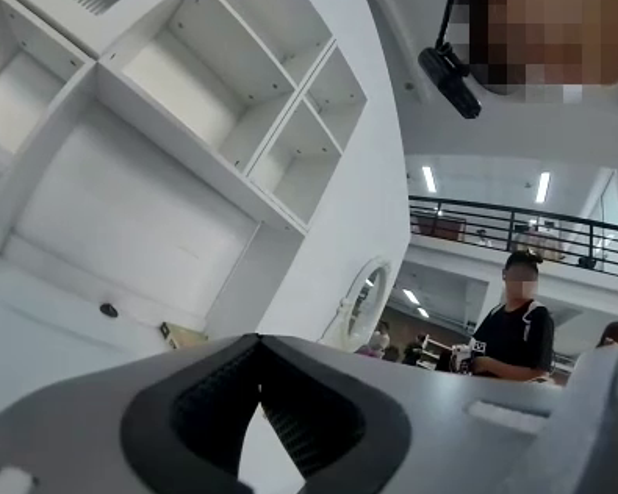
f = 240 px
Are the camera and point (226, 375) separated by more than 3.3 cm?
yes
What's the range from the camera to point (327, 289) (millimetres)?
1369 mm
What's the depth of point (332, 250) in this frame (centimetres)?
130.8 cm
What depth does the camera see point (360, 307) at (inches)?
76.0 in
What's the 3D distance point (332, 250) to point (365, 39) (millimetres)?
1336 mm
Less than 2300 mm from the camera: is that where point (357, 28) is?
yes
